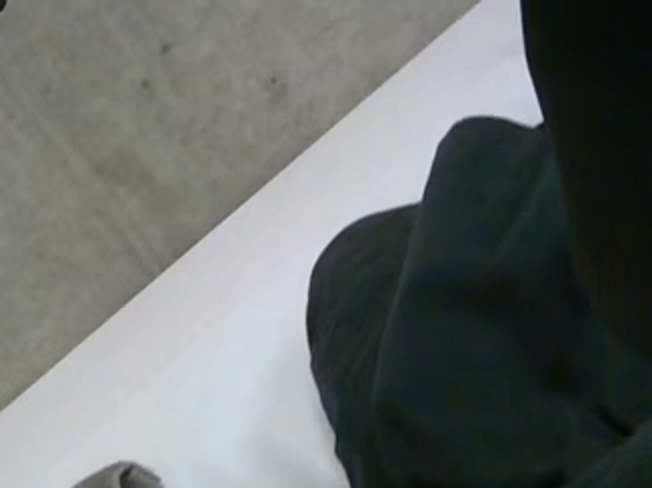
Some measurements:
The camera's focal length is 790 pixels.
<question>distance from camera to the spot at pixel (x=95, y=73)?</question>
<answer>That's 0.694 m.</answer>
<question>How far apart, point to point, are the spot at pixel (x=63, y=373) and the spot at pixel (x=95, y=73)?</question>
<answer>Best guess: 0.273 m.</answer>
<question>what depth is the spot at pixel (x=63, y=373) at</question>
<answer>About 0.670 m.</answer>
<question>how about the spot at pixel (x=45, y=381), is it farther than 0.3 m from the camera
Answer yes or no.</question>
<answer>yes</answer>
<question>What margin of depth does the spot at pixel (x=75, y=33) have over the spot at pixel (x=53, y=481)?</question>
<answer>About 0.169 m further away.</answer>
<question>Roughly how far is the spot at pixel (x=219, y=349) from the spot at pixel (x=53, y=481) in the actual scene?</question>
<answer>About 0.145 m, straight-line.</answer>
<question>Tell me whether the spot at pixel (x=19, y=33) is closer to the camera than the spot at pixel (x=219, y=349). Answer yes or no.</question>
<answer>no</answer>
